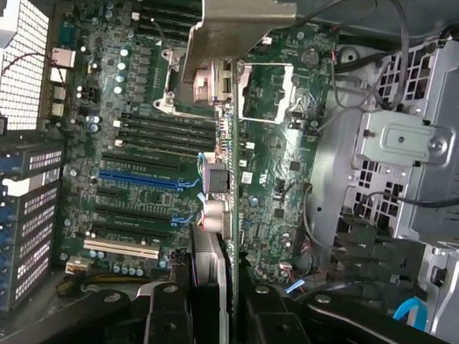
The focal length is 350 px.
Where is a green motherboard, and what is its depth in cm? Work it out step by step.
Location: (132, 188)
Endpoints: (53, 119), (313, 160)
Apparent size = √((313 − 53)² + (160 − 119)²) = 263 px
Physical size ≈ 30.0 cm
Depth = focal length × physical size ÷ apparent size = 350 × 30.0 ÷ 263 = 39.9 cm
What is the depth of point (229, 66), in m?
0.123
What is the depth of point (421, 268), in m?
0.337
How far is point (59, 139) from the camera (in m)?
0.387
